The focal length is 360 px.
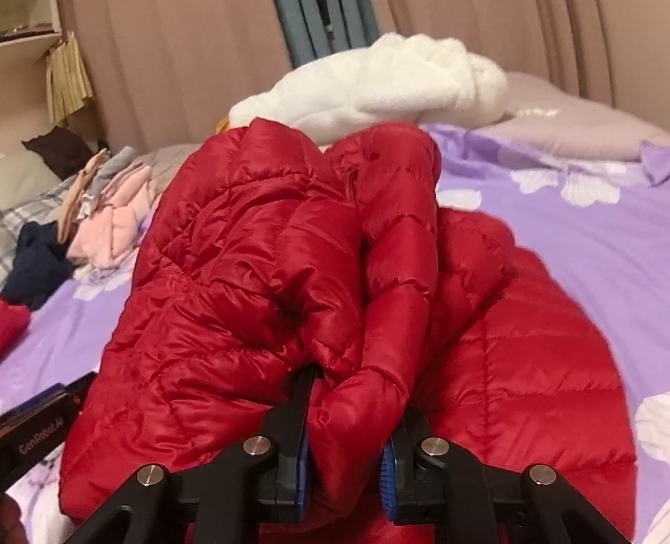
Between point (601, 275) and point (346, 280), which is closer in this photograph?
point (346, 280)

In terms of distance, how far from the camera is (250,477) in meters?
0.07

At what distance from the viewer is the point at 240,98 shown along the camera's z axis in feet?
4.34

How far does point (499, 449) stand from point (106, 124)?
1951 mm

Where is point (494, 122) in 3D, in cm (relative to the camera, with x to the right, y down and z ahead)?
(29.5, -28.4, 57.5)

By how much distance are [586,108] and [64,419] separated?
2.967 feet

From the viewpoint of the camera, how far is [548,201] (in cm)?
38.7

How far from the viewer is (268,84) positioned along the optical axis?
127.6cm

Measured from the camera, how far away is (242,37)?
3.852ft

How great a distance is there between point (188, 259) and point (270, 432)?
91 mm

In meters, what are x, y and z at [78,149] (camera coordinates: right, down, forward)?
(-1.154, -0.566, 1.222)

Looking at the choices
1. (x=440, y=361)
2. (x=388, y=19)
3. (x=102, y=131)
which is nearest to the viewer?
(x=440, y=361)

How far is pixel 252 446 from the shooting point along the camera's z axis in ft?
0.24

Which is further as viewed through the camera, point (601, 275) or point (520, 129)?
point (520, 129)

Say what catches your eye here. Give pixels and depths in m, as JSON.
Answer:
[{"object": "red jacket", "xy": [292, 269], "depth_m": 0.103}]

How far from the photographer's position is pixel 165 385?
99mm

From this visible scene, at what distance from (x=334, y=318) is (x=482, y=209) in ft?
1.22

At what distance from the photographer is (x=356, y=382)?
87mm
